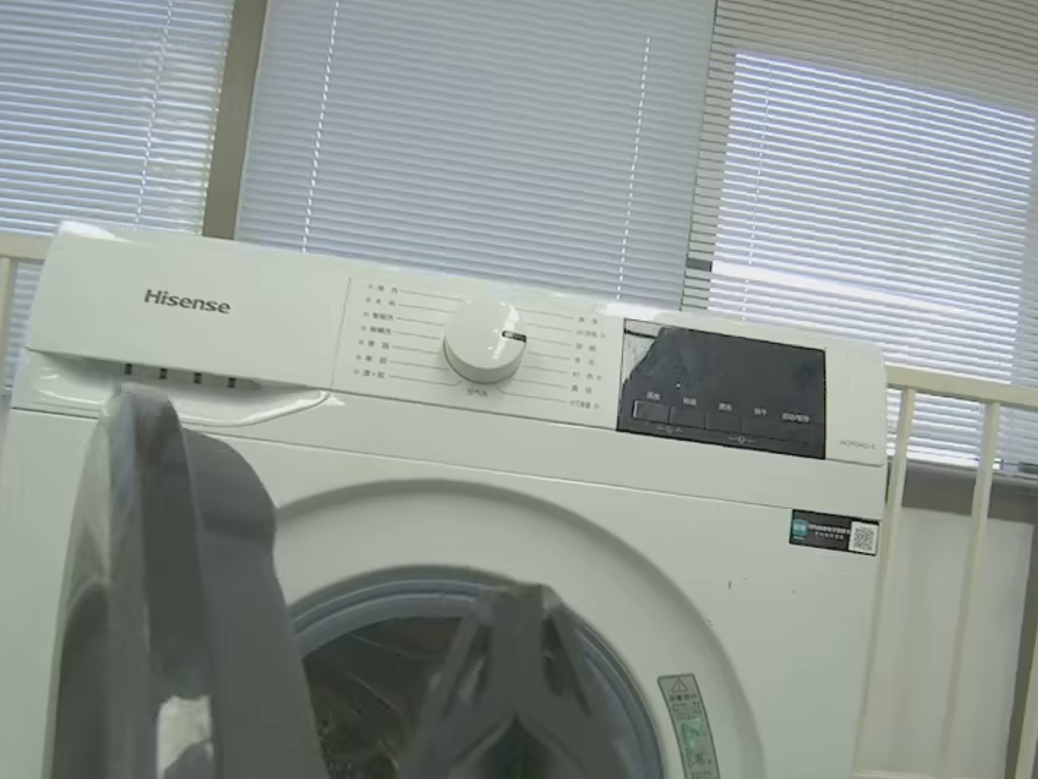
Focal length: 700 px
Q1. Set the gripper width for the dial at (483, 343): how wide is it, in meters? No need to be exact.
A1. Looks like 0.05 m.

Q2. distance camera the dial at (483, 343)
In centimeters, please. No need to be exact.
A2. It's 46 cm away.

